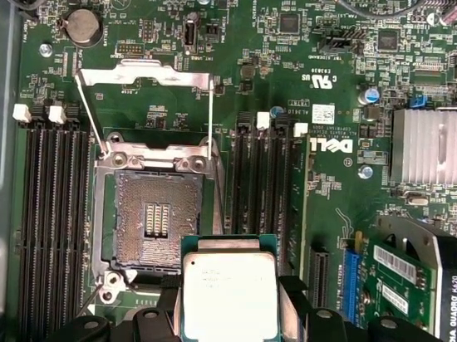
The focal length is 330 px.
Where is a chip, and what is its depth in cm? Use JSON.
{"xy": [387, 38], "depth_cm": 19.2}
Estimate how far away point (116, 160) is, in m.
0.191
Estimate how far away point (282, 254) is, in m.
0.193
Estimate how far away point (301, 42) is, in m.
0.194
